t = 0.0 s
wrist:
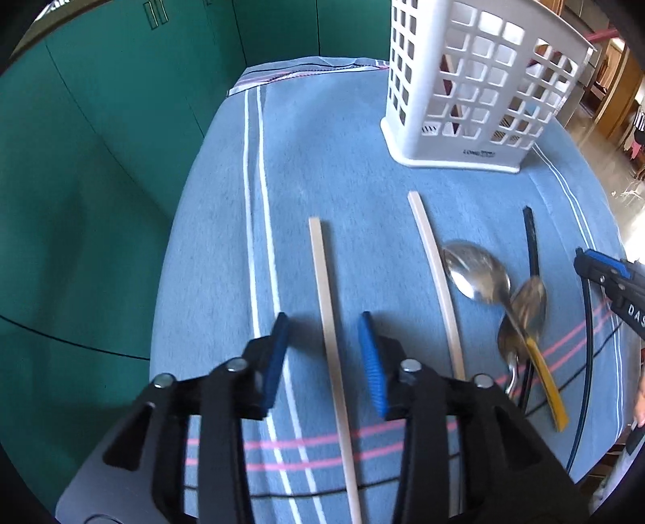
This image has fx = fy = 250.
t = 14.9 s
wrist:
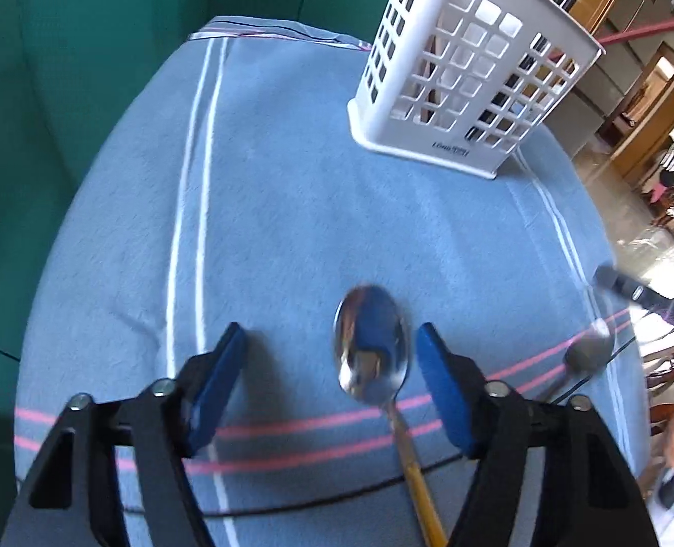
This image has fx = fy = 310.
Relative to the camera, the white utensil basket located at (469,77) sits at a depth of 151 mm.
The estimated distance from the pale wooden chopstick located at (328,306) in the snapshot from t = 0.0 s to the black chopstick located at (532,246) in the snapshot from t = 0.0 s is 164 mm.
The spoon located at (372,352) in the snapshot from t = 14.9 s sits 132 mm from the camera.
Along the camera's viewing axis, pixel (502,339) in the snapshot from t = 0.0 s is 116 mm out.
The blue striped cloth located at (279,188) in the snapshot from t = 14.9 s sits 167 mm from the camera.
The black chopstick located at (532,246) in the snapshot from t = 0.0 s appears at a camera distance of 141 mm.
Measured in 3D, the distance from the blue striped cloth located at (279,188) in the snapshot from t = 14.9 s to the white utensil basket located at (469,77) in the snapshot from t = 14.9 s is 137 mm.
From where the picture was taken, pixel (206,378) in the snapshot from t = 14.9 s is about 81 mm away.
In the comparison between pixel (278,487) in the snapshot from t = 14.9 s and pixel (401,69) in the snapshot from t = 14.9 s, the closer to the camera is pixel (278,487) in the snapshot from t = 14.9 s.
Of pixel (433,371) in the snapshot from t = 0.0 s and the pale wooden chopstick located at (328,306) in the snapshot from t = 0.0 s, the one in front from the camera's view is pixel (433,371) in the snapshot from t = 0.0 s.
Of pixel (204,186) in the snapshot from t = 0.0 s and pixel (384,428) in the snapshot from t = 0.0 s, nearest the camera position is pixel (384,428) in the snapshot from t = 0.0 s.
